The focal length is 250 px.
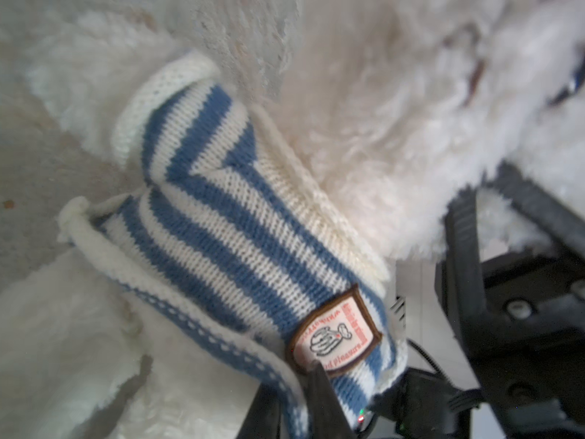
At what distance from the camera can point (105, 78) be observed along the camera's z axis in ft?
0.267

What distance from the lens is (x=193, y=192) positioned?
0.083 meters

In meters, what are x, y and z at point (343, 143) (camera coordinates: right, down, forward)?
(0.016, -0.022, 0.077)

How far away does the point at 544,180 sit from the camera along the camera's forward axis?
87mm

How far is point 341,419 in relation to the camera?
0.203 feet

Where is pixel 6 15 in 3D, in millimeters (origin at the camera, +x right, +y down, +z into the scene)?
(-127, -85, 115)

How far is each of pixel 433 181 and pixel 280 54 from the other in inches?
9.59

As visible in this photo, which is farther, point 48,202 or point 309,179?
point 48,202

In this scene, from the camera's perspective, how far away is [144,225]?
86 mm

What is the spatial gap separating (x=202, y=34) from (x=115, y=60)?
0.452 ft

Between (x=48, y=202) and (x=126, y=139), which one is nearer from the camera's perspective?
(x=126, y=139)

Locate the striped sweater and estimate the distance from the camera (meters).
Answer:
[228,235], 0.082 meters

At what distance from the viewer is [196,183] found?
0.083m

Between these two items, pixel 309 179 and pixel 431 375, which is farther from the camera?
pixel 431 375

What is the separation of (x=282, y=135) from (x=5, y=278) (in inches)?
5.40

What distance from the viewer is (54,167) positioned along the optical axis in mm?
124

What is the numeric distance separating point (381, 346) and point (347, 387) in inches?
0.84

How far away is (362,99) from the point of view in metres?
0.066
